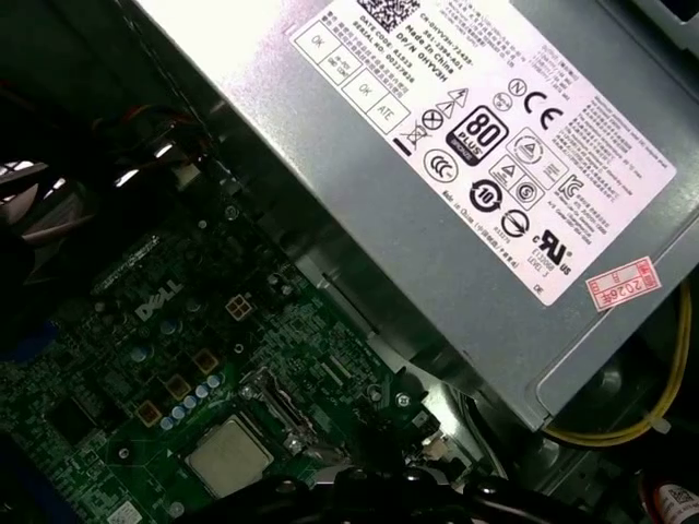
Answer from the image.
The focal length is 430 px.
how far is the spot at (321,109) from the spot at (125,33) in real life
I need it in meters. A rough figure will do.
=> About 0.08 metres.
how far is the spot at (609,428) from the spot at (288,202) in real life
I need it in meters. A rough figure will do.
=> About 0.22 metres.
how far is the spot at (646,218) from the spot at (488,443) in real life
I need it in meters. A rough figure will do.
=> About 0.16 metres.
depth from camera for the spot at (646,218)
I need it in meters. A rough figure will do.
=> The depth is 0.09 metres.
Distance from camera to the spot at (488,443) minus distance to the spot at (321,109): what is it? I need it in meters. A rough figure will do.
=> Around 0.13 metres, I think.
